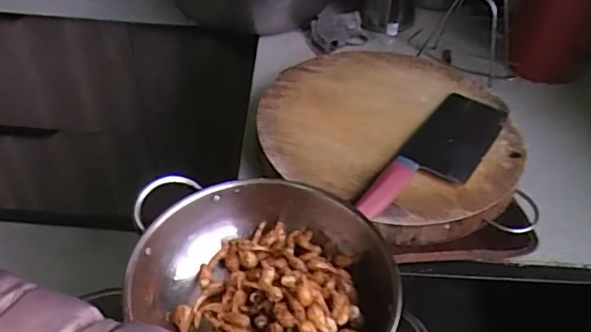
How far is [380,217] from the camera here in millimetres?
591

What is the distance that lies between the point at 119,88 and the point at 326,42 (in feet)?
1.720

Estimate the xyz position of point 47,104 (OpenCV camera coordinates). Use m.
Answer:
(-0.591, -0.147, 1.268)

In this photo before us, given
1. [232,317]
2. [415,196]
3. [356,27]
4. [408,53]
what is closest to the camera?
[232,317]

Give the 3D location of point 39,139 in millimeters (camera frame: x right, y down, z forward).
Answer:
(-664, -70, 1382)

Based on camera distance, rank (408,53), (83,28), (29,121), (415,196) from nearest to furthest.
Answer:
1. (415,196)
2. (408,53)
3. (83,28)
4. (29,121)

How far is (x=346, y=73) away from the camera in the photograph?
83.3 centimetres

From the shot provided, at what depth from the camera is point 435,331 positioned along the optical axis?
2.159 feet

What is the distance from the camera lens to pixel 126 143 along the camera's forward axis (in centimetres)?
135.9

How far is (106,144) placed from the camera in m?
1.370

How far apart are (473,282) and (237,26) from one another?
0.600 m

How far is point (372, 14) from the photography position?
1.085 metres

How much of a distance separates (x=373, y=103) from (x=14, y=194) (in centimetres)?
121.8

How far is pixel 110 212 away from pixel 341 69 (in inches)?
40.60

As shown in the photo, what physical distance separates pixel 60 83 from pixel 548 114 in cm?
102.0

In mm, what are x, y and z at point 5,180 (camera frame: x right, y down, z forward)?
(-822, 40, 1506)

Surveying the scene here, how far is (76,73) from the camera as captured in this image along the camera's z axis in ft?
3.899

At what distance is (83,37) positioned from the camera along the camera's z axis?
1126 millimetres

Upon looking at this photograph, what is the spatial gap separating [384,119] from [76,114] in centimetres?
84.7

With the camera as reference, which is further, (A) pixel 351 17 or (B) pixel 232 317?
(A) pixel 351 17

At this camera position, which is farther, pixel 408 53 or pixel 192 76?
pixel 192 76

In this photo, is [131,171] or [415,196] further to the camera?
[131,171]

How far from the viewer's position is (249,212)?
1.979ft
